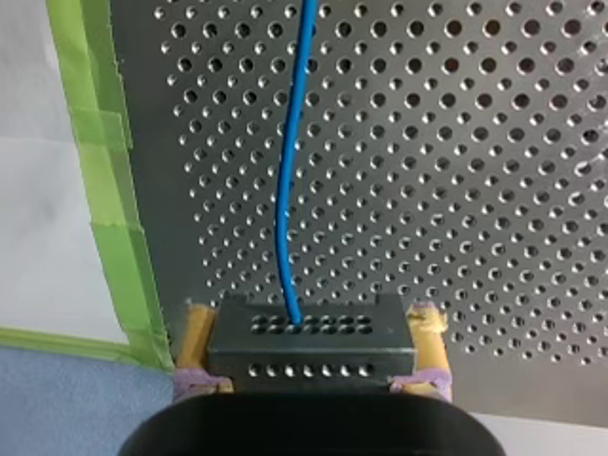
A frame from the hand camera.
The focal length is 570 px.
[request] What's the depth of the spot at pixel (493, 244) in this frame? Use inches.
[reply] About 14.8 in from the camera.
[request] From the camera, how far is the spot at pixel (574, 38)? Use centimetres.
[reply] That's 30.2 cm.
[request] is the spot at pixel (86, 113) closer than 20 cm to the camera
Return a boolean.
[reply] False
